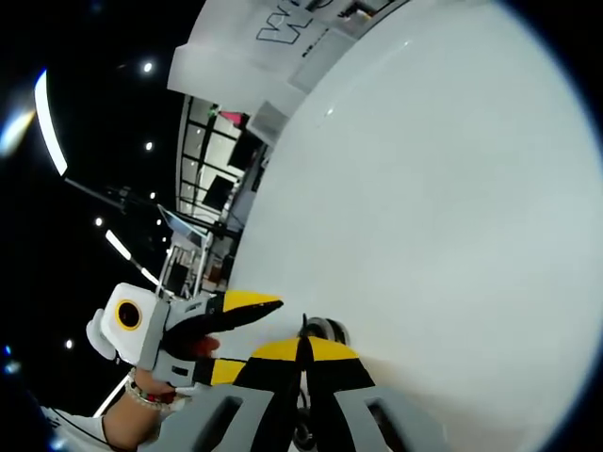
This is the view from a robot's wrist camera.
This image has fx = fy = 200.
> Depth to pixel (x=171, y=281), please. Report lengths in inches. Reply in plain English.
Pixel (x=171, y=281) is at a depth of 122.6 in.
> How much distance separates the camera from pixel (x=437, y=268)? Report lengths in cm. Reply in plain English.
Pixel (x=437, y=268) is at a depth of 9.0 cm.
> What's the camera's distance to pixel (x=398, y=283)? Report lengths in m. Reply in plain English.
The distance from the camera to pixel (x=398, y=283) is 0.110 m.
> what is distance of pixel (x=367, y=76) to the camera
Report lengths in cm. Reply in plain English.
From the viewpoint of this photo, pixel (x=367, y=76) is 26.6 cm away.
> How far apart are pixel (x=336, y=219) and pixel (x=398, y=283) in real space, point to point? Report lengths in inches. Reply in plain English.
A straight line from pixel (x=336, y=219) to pixel (x=398, y=283) would be 4.0 in long.
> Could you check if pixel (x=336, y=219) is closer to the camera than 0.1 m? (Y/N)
N.
